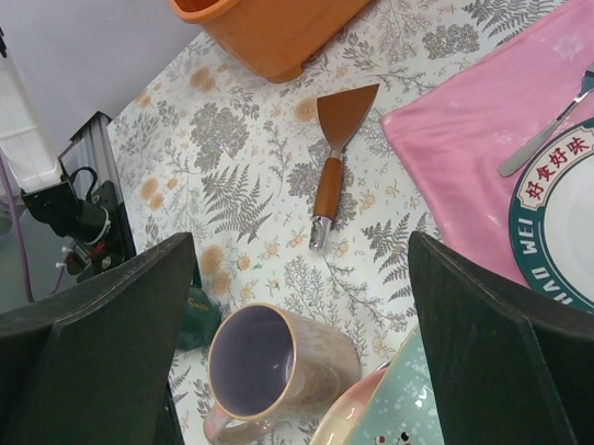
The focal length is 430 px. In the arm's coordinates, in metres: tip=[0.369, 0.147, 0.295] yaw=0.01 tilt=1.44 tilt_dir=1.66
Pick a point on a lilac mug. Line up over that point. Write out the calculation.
Lilac mug: at (270, 367)
Going straight down, the gripper lands at: (469, 360)
Offset right in the picture ≈ -0.168 m
Offset up in the picture ≈ 0.002 m
Picture right, in the arm's axes = (cos(yaw), sin(yaw)) = (cos(0.01), sin(0.01)) = (1.000, 0.010)
Picture up, in the arm's axes = (-sin(yaw), cos(yaw)) = (-0.010, 1.000)
Move = offset right · picture right + offset up · picture up = -0.168 · (1.000, 0.010) + 0.002 · (-0.010, 1.000) = (-0.168, 0.000) m
New position = tip + move = (0.369, 0.147) + (-0.168, 0.000) = (0.201, 0.147) m
Length of the move = √((-0.168)² + 0.000²) = 0.168 m
Lined up to begin with (within 0.02 m)? 0.168 ≥ 0.02, so no
